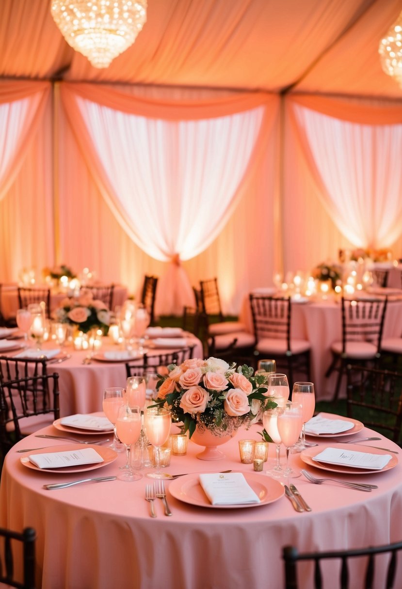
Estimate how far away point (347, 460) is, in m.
2.127
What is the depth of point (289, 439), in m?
1.953
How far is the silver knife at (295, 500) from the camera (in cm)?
185.4
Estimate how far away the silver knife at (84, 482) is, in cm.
198.0
